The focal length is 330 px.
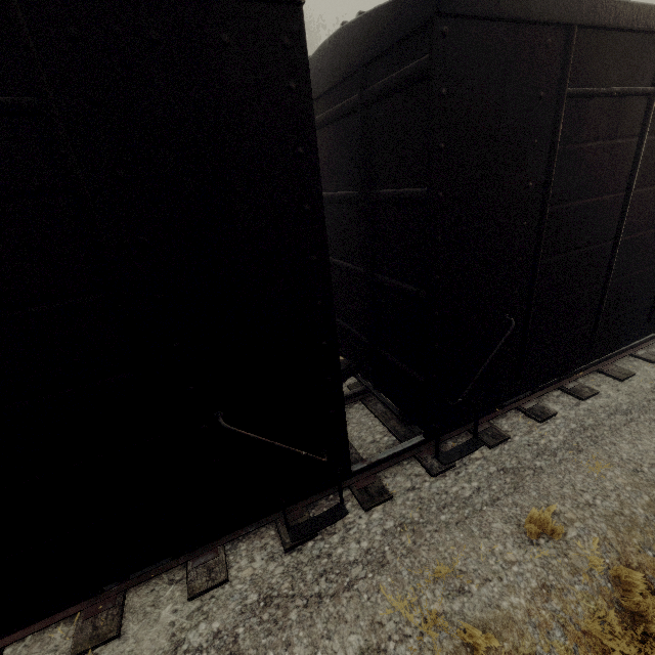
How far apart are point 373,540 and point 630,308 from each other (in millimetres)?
4521

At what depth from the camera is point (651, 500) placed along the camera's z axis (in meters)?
3.99

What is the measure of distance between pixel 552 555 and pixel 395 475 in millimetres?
1814

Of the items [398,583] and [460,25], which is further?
[398,583]

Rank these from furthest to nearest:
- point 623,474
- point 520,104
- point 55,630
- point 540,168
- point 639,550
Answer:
1. point 623,474
2. point 639,550
3. point 55,630
4. point 540,168
5. point 520,104

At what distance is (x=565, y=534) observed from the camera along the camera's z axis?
370 cm

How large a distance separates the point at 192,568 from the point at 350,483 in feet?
6.63

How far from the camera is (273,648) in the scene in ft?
10.0

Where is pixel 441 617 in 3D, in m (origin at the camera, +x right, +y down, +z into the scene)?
(1.04, 2.65, 2.99)

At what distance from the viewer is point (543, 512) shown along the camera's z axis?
3953 millimetres

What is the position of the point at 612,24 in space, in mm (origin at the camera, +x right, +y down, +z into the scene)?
(2293, -2441, 2635)

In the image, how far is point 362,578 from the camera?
350cm

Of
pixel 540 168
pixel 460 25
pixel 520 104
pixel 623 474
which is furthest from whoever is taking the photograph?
pixel 623 474

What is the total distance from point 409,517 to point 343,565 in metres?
0.96

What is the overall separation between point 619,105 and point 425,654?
5.31m

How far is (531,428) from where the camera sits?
5000 mm

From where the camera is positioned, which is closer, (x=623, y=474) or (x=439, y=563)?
(x=439, y=563)

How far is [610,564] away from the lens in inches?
137

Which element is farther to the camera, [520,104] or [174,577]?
[174,577]

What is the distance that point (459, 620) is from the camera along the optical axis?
3088 millimetres

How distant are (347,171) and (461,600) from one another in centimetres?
459

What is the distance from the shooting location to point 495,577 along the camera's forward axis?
11.1 ft

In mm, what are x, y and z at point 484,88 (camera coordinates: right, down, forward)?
(1156, -1759, 2410)
